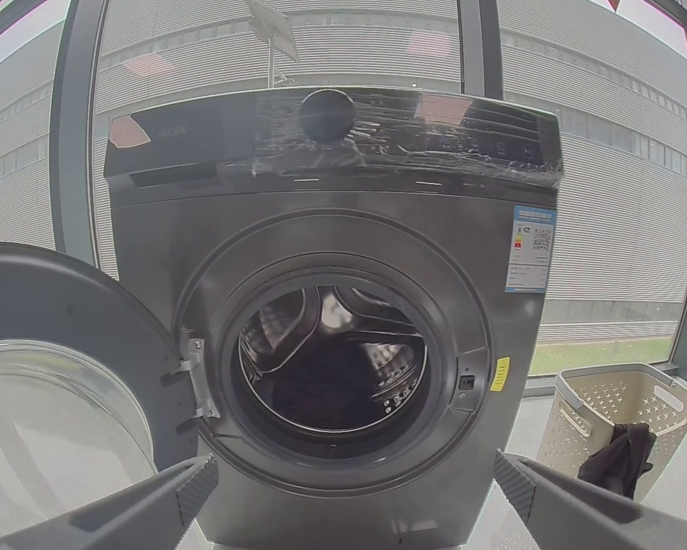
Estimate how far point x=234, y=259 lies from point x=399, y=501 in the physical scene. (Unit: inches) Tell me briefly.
Best guess: 19.0 in.

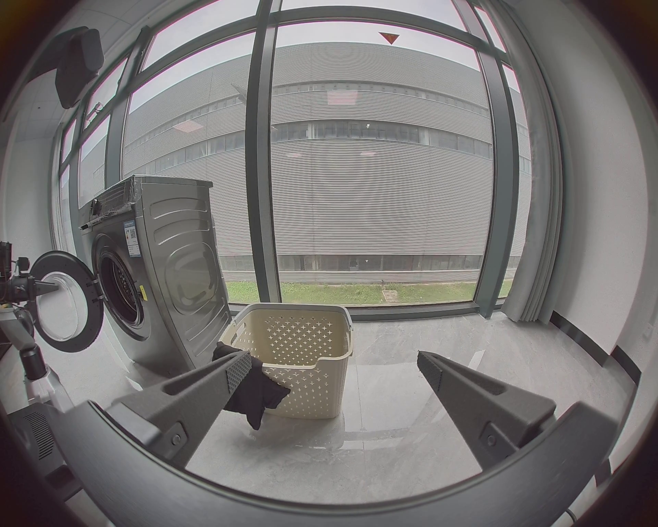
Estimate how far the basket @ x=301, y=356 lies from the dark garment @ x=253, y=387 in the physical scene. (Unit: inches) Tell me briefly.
Best guess: 12.4 in.

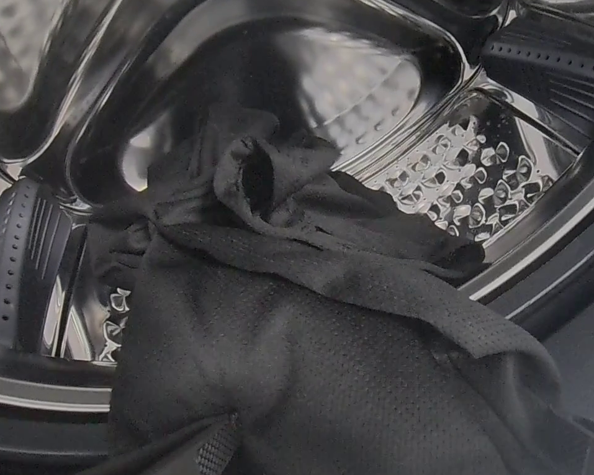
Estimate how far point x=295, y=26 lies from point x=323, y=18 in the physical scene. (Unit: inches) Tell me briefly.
Best guess: 0.9 in.

